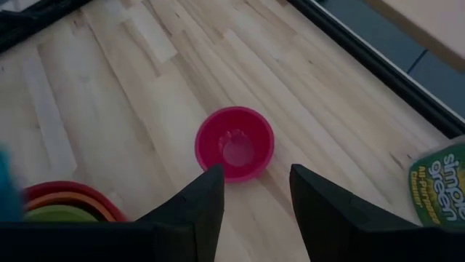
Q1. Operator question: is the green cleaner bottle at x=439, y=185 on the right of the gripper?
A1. yes

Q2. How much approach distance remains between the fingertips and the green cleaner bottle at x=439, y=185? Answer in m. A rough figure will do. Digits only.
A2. 0.13

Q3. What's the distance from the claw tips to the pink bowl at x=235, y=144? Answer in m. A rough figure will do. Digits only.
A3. 0.27

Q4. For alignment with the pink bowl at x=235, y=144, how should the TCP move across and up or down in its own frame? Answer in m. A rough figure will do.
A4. left 0.01 and down 0.10

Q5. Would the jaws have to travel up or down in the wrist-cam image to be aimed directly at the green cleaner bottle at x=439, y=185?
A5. down

